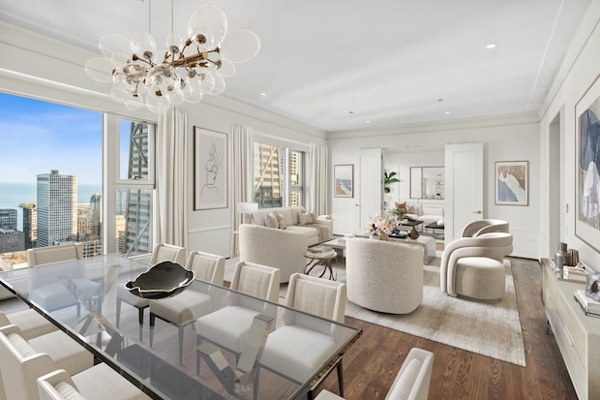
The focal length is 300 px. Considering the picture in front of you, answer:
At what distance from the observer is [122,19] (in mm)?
2875

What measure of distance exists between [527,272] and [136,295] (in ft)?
18.6

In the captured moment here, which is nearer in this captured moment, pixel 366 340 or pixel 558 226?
pixel 366 340

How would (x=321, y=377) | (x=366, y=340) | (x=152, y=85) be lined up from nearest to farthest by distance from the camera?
(x=321, y=377) < (x=152, y=85) < (x=366, y=340)

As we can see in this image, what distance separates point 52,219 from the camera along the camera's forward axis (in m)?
3.70

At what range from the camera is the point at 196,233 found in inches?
198

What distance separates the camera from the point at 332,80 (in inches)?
175

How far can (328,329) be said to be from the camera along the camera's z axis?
5.07ft

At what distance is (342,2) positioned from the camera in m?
2.52

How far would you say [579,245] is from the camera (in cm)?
292

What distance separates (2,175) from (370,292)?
424 cm

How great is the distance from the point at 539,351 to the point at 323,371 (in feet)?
7.73

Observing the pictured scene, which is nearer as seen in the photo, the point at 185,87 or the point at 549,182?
the point at 185,87

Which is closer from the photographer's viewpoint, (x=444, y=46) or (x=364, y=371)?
(x=364, y=371)

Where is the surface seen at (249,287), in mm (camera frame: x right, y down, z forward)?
(-378, 649, 2232)

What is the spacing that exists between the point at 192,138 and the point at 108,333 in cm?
393

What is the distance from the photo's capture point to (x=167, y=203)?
450cm

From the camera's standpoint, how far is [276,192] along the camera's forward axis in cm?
749

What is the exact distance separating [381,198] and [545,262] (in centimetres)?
494

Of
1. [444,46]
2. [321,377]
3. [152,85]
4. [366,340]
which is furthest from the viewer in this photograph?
[444,46]

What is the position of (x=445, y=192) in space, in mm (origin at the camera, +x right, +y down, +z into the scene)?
(3309, -178, 6767)

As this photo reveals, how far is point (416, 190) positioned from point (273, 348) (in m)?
9.44

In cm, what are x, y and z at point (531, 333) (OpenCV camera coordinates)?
(217, 125, 278)
